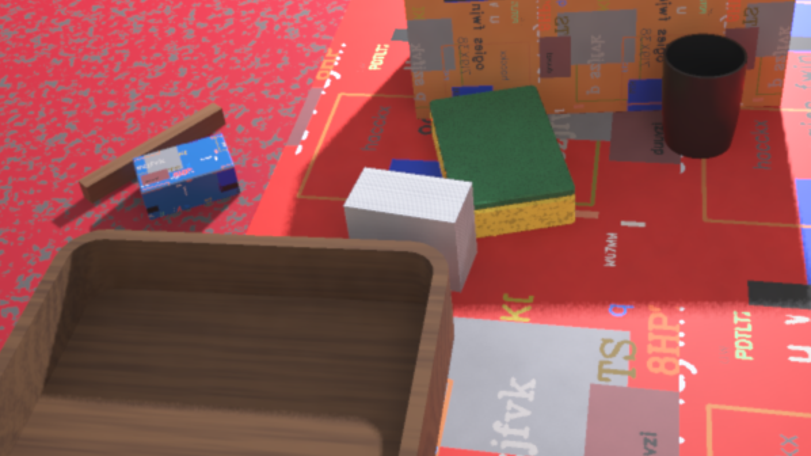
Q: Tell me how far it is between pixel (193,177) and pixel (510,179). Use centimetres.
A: approximately 20.1 cm
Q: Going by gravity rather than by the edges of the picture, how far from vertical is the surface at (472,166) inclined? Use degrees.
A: approximately 90 deg
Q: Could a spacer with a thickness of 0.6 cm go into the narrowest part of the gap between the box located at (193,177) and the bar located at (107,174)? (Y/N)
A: Y
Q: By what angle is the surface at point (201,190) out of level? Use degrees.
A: approximately 90 deg
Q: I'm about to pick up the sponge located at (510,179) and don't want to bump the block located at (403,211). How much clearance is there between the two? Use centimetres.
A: approximately 0.5 cm
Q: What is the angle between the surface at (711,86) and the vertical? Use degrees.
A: approximately 0 deg
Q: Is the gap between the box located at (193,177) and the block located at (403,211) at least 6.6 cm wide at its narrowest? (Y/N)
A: Y
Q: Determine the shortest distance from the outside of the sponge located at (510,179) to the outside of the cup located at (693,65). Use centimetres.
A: approximately 7.1 cm
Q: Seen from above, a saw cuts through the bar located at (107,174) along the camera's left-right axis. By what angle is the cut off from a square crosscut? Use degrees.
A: approximately 51 deg
